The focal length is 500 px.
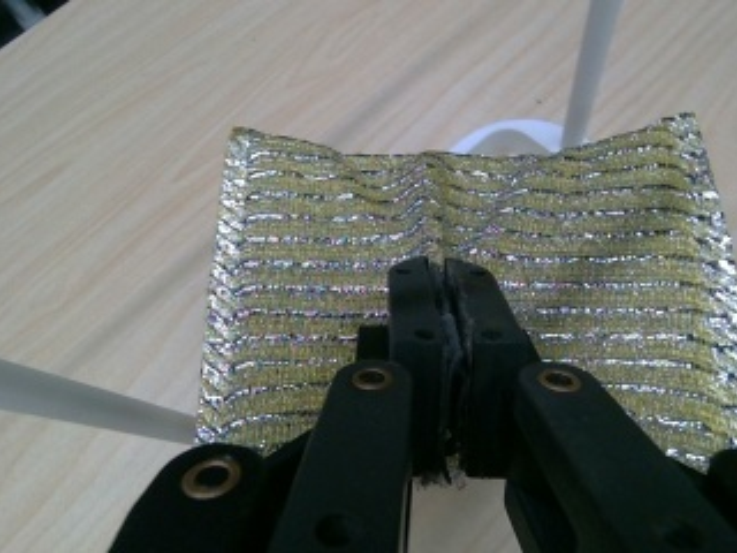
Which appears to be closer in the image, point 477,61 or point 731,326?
point 731,326

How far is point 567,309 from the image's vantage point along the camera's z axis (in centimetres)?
12.2

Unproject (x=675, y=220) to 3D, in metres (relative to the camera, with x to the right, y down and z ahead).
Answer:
(0.080, -0.015, 0.126)

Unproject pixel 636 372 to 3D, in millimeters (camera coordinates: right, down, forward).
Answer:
(60, 21, 107)

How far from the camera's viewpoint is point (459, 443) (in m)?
0.085

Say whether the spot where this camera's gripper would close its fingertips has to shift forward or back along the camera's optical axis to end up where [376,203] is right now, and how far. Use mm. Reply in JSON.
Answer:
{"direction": "forward", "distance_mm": 38}

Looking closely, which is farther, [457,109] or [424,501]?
[457,109]

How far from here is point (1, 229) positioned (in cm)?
25.0

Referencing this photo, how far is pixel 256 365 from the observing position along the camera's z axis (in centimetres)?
12.1

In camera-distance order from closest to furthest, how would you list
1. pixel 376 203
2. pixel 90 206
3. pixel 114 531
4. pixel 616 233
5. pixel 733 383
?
1. pixel 733 383
2. pixel 616 233
3. pixel 376 203
4. pixel 114 531
5. pixel 90 206

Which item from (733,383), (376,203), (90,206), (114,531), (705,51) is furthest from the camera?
(90,206)

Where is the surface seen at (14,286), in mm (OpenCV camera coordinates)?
(-161, 5, 235)

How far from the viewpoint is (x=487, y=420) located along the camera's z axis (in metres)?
0.081

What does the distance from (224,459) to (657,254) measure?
0.372 ft

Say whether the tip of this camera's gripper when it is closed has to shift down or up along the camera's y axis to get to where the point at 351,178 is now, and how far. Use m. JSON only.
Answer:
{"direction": "up", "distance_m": 0.038}

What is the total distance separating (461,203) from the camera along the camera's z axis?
5.86 inches

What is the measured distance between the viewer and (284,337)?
0.125 meters

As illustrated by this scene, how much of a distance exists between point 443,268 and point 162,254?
0.493 feet

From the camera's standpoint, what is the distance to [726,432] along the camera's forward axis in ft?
0.317

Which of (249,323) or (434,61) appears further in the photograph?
(434,61)

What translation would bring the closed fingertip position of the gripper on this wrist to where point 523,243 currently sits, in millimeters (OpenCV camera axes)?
(27, -17, 23)

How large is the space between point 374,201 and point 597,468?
4.29 inches

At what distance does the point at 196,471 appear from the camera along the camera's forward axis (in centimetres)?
6.1

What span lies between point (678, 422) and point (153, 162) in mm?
240

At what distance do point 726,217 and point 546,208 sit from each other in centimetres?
9.5

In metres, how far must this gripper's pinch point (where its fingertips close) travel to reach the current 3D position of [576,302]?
0.038
